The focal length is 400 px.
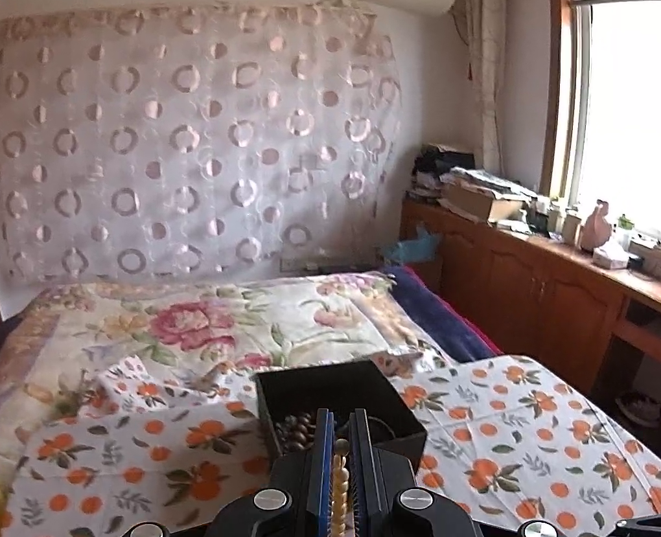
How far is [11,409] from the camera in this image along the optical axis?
586mm

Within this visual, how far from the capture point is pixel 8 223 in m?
1.62

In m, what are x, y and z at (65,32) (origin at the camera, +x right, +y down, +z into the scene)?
(-1.354, -1.284, 1.453)

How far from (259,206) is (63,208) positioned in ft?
3.56

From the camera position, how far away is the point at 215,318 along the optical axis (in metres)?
1.20

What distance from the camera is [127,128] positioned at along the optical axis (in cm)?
176.5

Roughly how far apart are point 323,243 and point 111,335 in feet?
4.79

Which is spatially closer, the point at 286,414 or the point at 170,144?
the point at 286,414

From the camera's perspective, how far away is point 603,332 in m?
1.19

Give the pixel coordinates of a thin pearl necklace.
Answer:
(339, 504)

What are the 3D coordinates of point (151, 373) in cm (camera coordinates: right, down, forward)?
(-44.9, 24.9, 89.8)

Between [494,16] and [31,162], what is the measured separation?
2.64 meters

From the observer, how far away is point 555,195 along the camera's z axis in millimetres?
1883

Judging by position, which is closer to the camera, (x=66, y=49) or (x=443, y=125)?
(x=66, y=49)

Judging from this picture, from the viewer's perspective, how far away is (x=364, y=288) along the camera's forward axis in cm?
150.4

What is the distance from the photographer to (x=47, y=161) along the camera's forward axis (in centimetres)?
163.7

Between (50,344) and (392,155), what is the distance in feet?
6.64

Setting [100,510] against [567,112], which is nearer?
[100,510]
